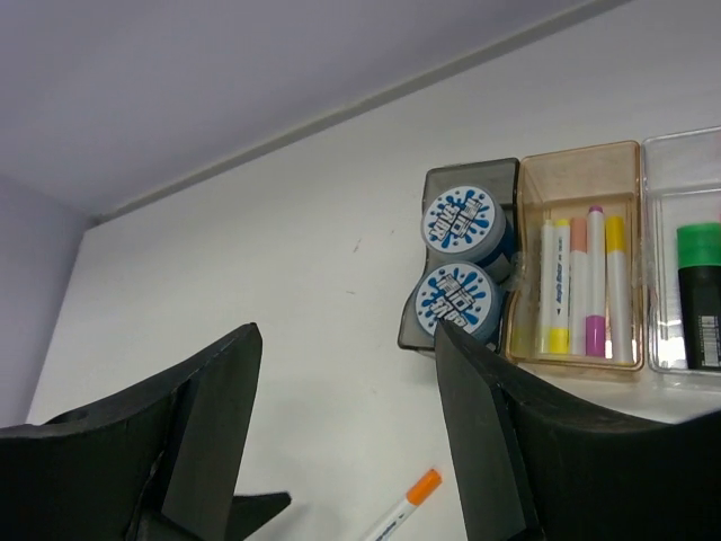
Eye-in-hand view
The picture puts point column 133, row 140 at a depth of 68 centimeters.
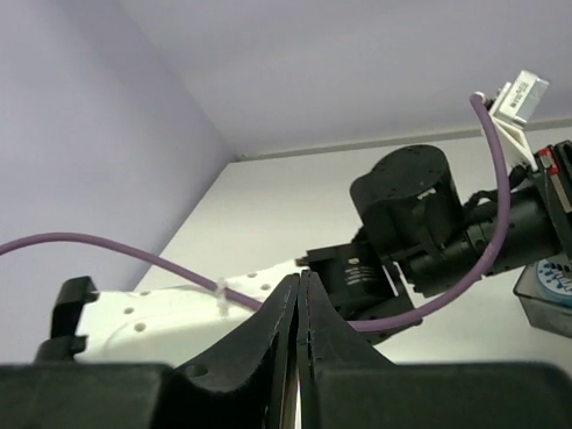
The picture puts point column 556, row 251 at a depth of 31 centimeters.
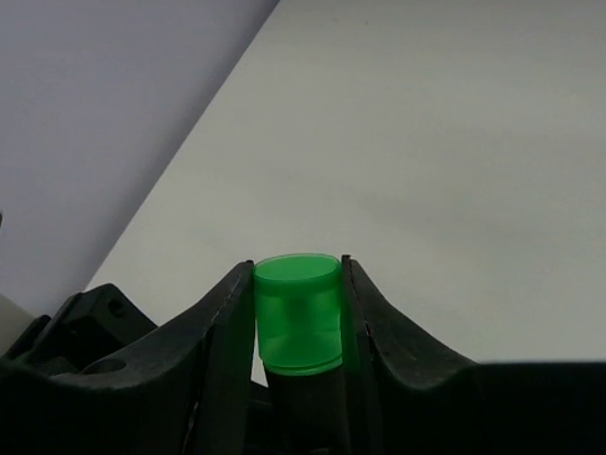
The picture puts point column 200, row 335 at a depth of 9 centimeters.
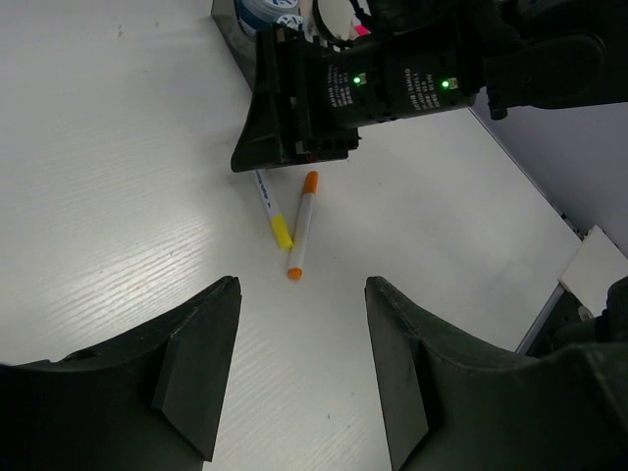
The picture puts point column 135, row 349 at a depth of 8 centimeters.
